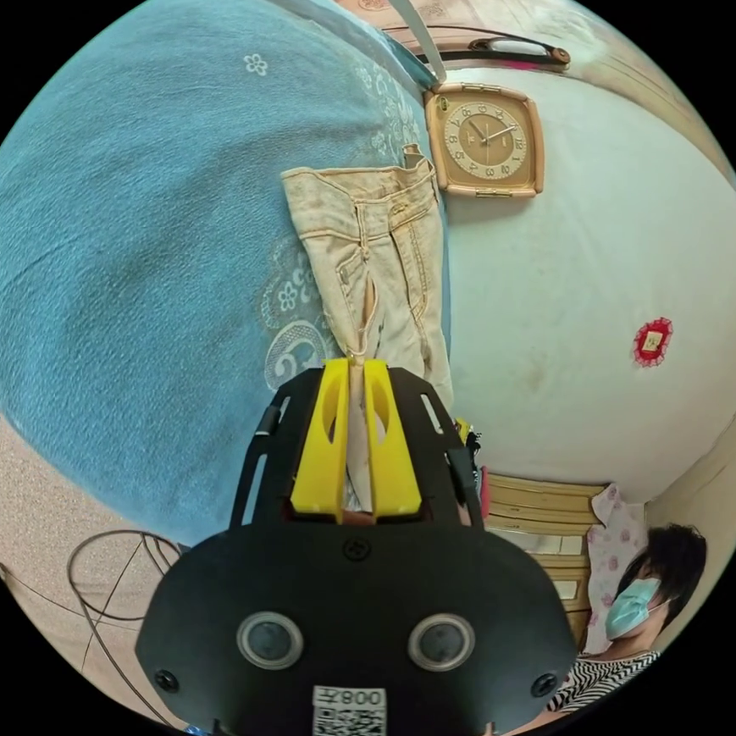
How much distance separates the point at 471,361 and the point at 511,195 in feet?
2.944

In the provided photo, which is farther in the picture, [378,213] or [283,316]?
[378,213]

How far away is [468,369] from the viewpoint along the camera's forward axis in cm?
136.5

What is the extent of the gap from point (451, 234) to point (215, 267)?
41.30 inches

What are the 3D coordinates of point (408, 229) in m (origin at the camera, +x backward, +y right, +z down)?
(-0.350, 0.068, -0.226)

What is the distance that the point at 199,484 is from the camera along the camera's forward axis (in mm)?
117

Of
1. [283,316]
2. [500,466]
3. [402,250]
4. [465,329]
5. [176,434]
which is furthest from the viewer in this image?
[500,466]

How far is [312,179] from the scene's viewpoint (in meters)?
0.159

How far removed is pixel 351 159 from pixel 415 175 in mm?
149

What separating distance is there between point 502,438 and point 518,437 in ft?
0.422

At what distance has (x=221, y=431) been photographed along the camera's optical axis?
0.133 metres

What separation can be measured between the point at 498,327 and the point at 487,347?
0.142 m

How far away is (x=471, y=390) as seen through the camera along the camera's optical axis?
1.462 meters

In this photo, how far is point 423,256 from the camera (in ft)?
1.276

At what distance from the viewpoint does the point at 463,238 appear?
89.6 centimetres

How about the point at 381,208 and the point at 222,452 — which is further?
the point at 381,208

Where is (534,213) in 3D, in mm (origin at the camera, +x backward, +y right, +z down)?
(-704, 682, -622)

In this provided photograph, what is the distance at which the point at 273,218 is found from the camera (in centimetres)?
14.2

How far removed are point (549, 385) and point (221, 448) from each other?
1.604 metres

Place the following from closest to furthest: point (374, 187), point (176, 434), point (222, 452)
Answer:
1. point (176, 434)
2. point (222, 452)
3. point (374, 187)

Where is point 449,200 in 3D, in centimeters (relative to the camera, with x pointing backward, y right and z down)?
(-80.3, 33.9, -68.1)

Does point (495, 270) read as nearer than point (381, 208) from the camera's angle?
No

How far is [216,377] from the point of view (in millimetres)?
127
